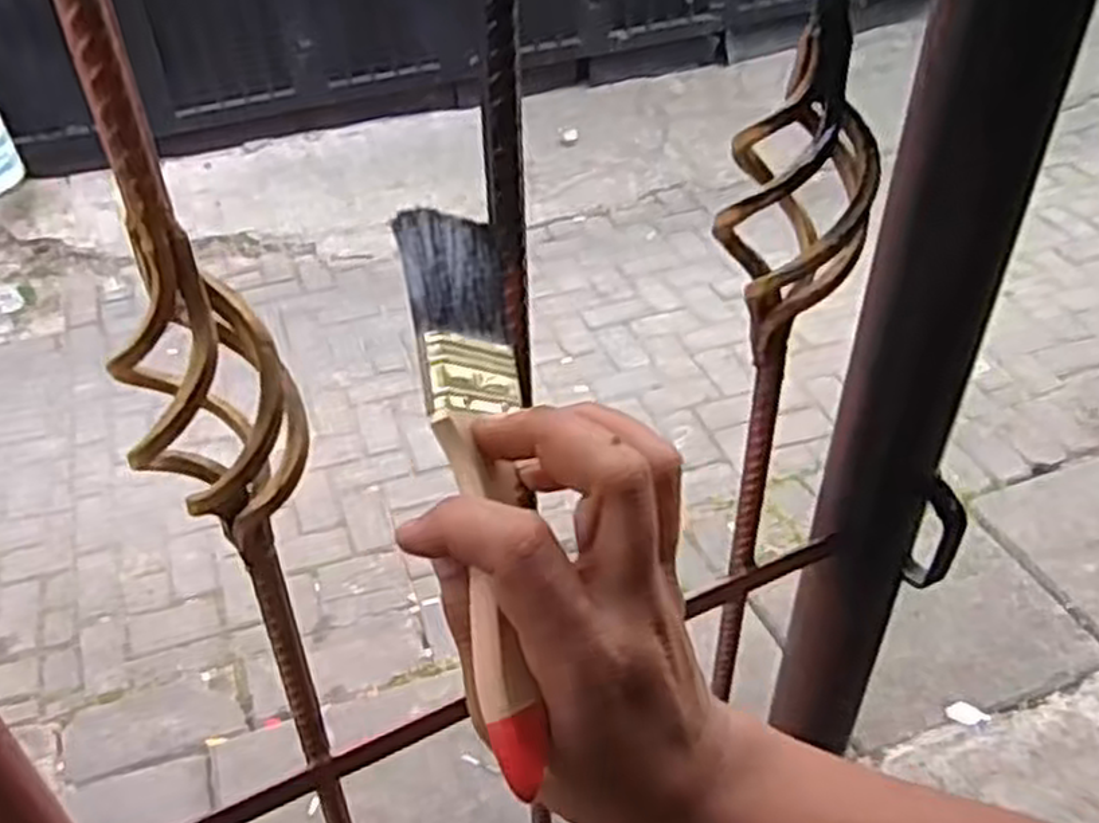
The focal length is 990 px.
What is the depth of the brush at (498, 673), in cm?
28.8
